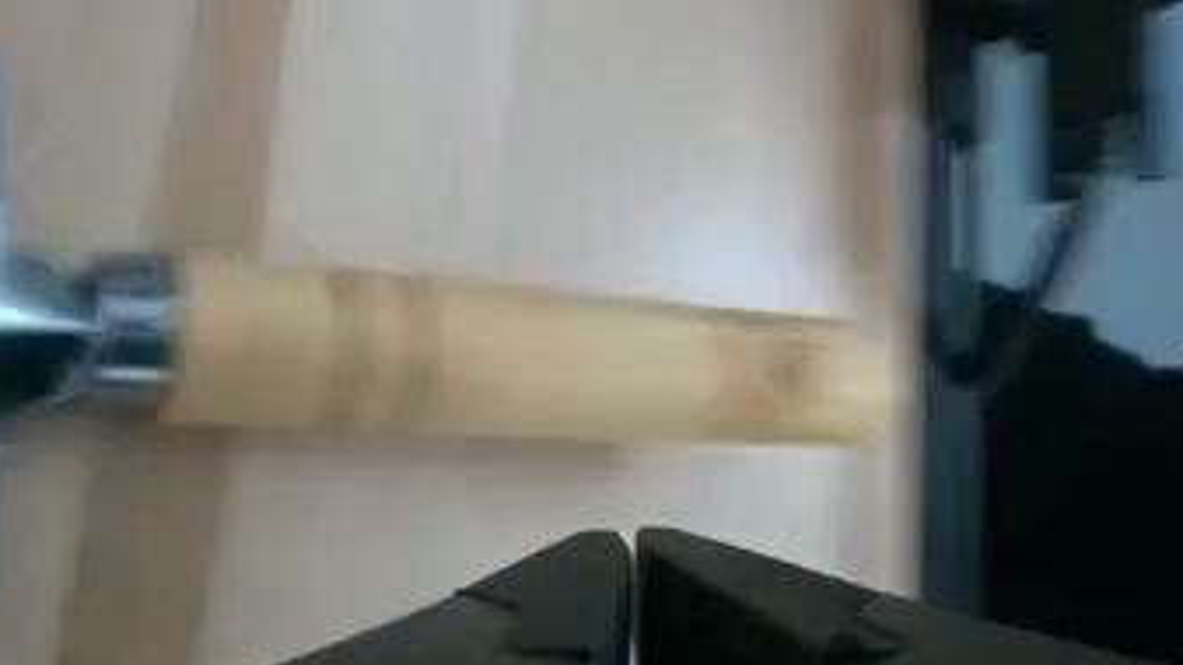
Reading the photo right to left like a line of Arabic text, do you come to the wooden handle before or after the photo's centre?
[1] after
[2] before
1
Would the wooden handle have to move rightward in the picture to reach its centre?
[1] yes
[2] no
1
